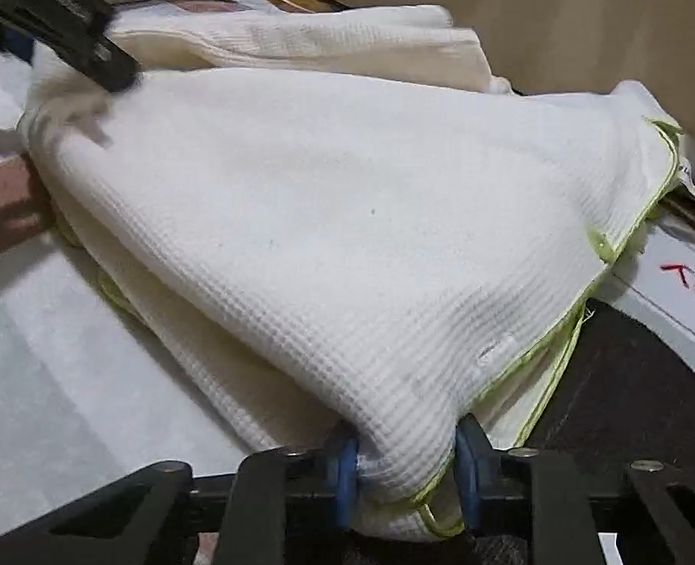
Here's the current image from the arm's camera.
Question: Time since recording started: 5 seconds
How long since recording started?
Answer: Recording started 5 seconds ago.

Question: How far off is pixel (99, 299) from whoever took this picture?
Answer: 175 millimeters

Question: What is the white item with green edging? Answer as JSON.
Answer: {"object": "cloth"}

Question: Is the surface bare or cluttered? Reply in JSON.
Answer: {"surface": "cluttered"}

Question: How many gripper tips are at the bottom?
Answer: There are two gripper tips at the bottom.

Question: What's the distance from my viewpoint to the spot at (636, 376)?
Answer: 201 millimeters

